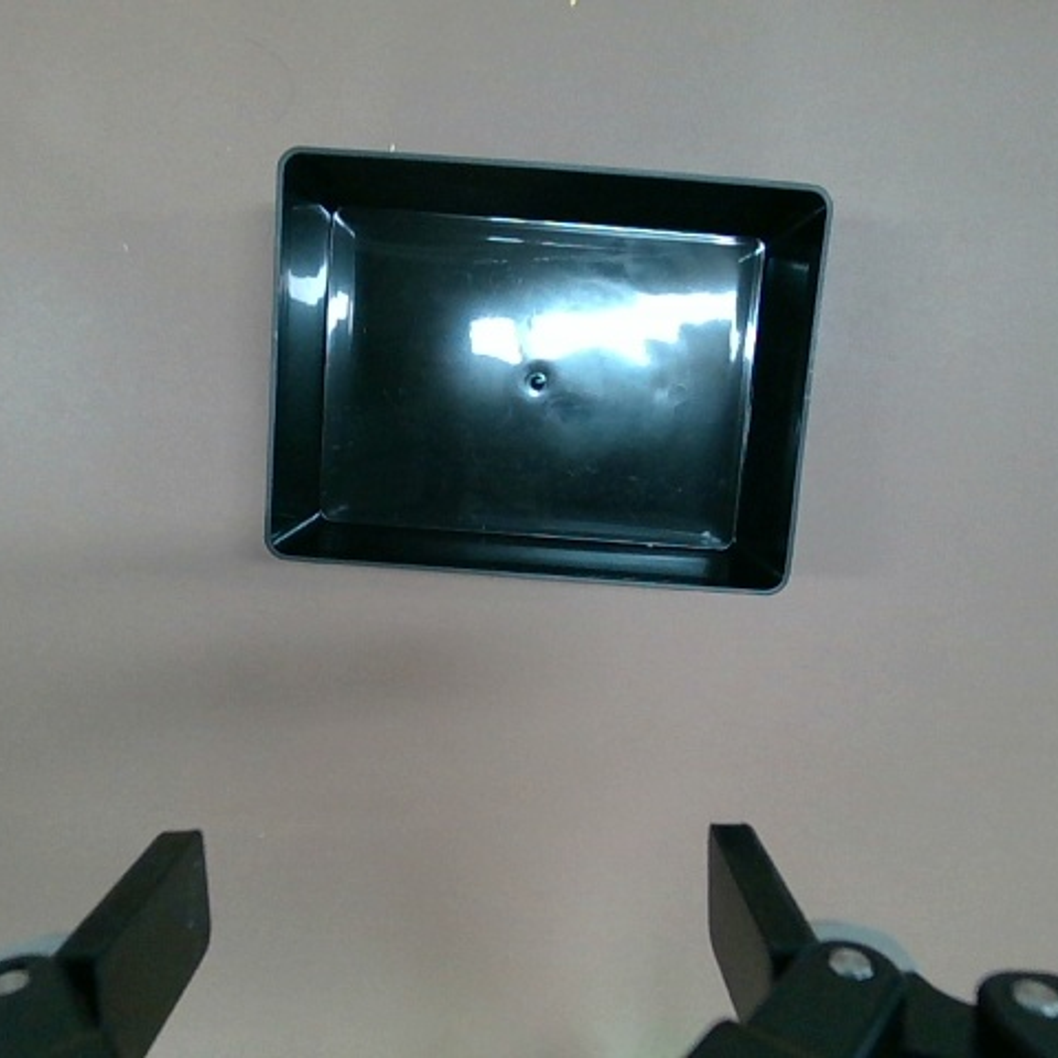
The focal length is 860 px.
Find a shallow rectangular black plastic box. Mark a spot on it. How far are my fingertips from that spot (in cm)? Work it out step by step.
Where the fingertips would meet: at (458, 843), depth ≈ 16.4 cm
Shallow rectangular black plastic box: at (541, 369), depth ≈ 59.9 cm
Ahead = object depth − fingertip depth = 59.9 − 16.4 = 43.5 cm
Right of the fingertips ≈ 2.9 cm
Down from the fingertips ≈ -17.4 cm
Total distance = √(ahead² + right² + down²) = √(43.5² + 2.9² + (-17.4)²) = 46.9 cm
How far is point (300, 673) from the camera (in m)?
0.63
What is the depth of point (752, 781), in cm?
63.8
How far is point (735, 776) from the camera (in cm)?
63.8
